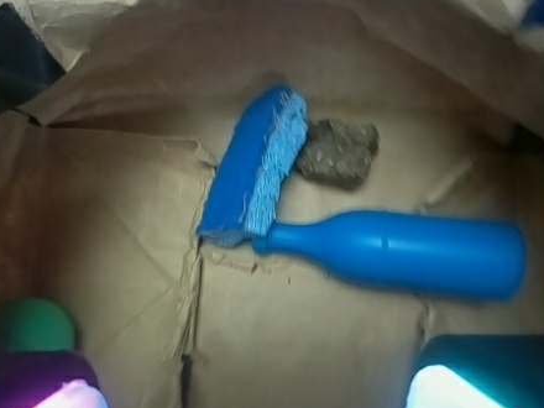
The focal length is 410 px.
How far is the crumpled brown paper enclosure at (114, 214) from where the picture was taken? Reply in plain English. The crumpled brown paper enclosure at (114, 214) lies at roughly 19.8 cm from the camera.
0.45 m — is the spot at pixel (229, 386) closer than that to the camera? Yes
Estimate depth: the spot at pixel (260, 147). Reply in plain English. The spot at pixel (260, 147) appears at a camera distance of 17.8 cm.
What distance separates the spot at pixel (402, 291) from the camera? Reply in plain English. Seen from the camera, the spot at pixel (402, 291) lies at a depth of 19.6 cm.
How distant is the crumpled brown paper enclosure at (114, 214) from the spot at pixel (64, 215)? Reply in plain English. The real-world distance between the spot at pixel (64, 215) and the crumpled brown paper enclosure at (114, 214) is approximately 2.6 cm.
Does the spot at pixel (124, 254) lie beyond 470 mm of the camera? No
